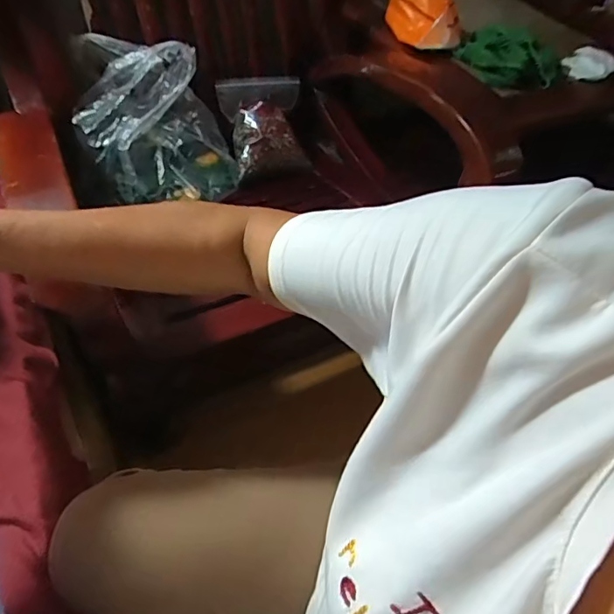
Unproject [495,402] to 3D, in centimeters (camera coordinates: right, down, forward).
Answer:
(8.8, 4.5, 23.6)

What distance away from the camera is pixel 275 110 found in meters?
1.006

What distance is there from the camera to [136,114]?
845 millimetres

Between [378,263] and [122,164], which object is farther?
[122,164]

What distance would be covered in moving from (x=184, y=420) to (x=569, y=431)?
0.848 m

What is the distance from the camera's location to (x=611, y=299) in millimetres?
209

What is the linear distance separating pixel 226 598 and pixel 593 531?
0.335m

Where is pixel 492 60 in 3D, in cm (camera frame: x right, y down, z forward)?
(30.5, -40.5, 82.7)

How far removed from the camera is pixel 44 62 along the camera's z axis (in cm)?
83.9

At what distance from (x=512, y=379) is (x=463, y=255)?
2.55 inches

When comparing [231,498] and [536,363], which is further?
[231,498]

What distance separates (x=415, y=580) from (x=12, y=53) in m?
0.956

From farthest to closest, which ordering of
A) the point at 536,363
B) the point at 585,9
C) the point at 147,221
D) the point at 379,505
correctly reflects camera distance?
the point at 585,9, the point at 147,221, the point at 379,505, the point at 536,363

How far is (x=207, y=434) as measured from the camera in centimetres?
98.3

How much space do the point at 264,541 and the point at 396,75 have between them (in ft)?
2.384

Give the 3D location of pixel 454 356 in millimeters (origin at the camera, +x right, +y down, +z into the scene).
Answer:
(72, 24, 246)

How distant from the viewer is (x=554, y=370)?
21.3 centimetres

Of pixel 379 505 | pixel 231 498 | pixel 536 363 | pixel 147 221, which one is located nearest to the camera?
pixel 536 363

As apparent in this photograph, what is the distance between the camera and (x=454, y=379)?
0.842 ft

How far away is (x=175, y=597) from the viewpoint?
41.8cm

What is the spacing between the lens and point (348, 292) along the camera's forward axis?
0.322 m

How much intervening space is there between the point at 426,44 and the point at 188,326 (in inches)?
23.79

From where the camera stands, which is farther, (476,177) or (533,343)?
(476,177)
